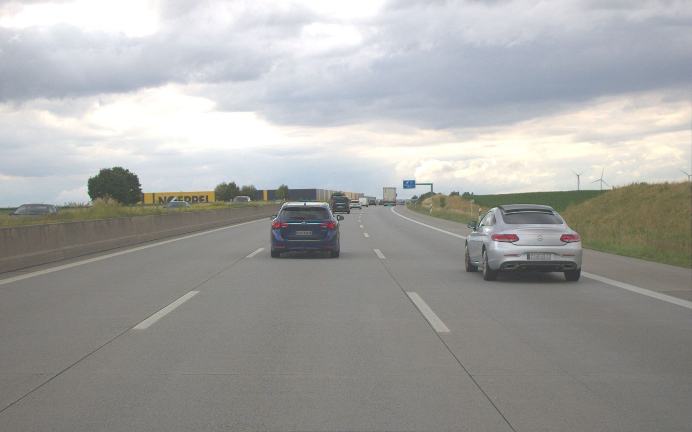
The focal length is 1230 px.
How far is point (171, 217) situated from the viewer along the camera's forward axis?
47646mm

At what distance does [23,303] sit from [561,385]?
983cm

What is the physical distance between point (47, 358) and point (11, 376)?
47.9 inches

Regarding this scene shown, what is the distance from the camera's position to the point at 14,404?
911 cm

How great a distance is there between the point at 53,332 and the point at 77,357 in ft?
7.69

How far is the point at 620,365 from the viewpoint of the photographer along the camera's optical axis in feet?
37.6

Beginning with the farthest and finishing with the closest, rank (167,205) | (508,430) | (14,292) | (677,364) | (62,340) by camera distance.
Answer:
1. (167,205)
2. (14,292)
3. (62,340)
4. (677,364)
5. (508,430)

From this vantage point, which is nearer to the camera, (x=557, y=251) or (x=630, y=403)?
(x=630, y=403)

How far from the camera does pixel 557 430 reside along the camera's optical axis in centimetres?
822

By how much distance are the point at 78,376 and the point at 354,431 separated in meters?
3.31

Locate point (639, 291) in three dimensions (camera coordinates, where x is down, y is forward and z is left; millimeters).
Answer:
(1319, 20643, -4943)

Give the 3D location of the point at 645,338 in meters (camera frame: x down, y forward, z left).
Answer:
(1.40, 13.68, -3.34)

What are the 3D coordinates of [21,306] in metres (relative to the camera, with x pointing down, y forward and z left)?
(1.32, 17.36, 4.53)

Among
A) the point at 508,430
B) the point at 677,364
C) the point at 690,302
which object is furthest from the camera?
the point at 690,302

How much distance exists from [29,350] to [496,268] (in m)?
12.8

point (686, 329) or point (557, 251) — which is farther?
point (557, 251)

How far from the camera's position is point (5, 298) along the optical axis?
60.6 feet

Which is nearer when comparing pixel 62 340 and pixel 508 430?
pixel 508 430

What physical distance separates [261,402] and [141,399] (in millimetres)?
950

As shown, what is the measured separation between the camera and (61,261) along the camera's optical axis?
28.9m

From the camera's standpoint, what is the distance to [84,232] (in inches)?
1262

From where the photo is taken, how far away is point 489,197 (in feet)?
245

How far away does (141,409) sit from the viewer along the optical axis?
8993 mm
